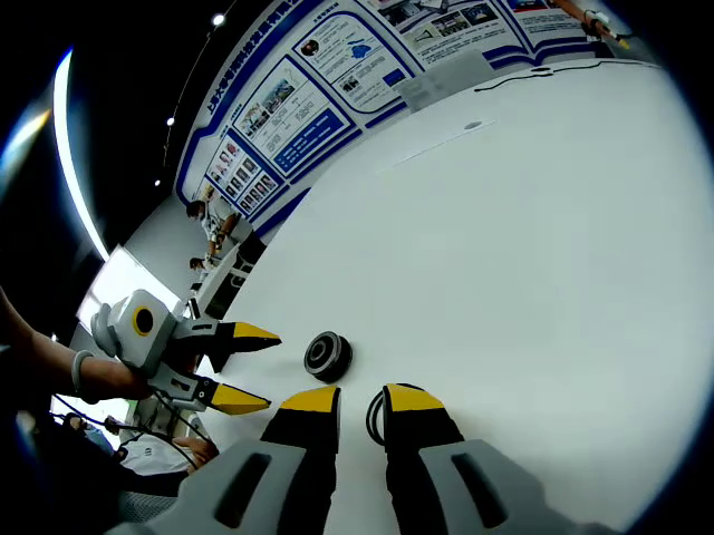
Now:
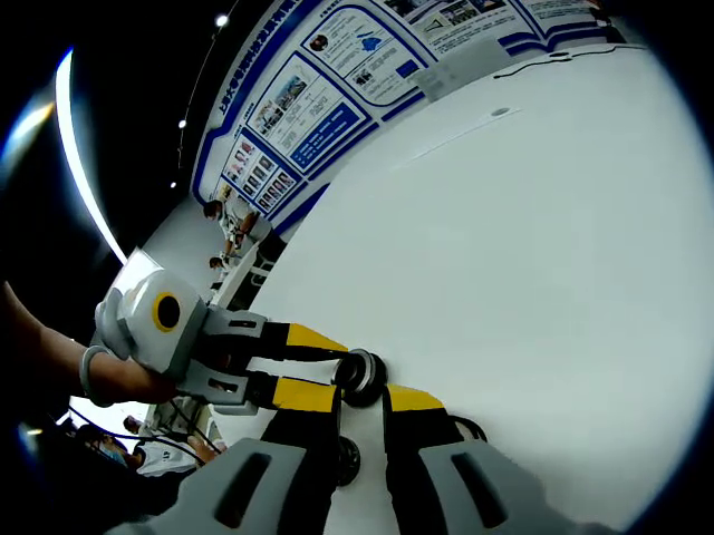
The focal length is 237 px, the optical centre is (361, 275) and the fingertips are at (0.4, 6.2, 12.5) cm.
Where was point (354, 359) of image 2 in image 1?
[324, 340]
